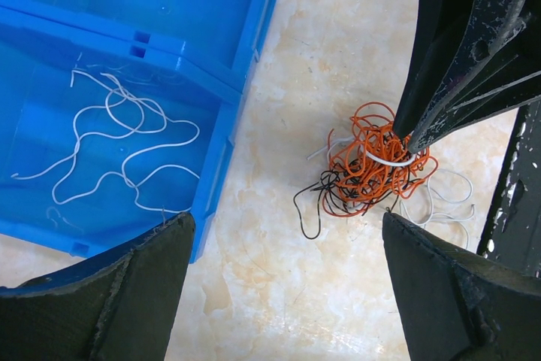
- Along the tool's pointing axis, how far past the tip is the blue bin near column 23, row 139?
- 16.3 centimeters.
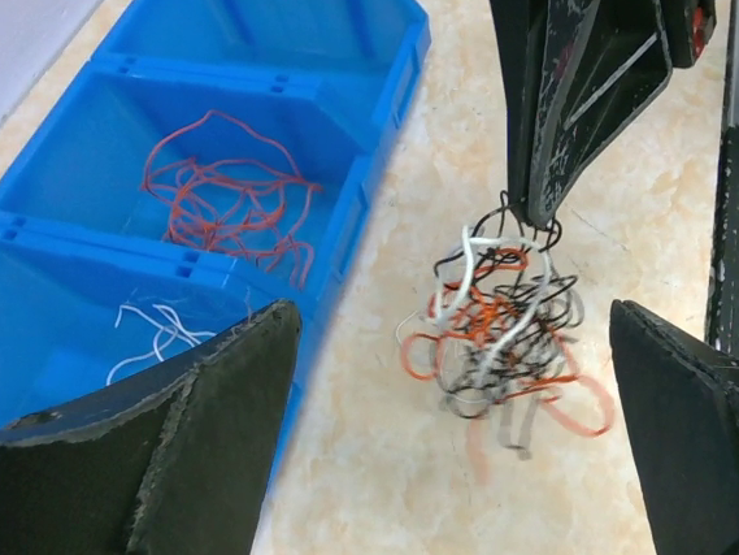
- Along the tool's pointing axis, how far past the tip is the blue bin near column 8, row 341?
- 12.5 centimeters.
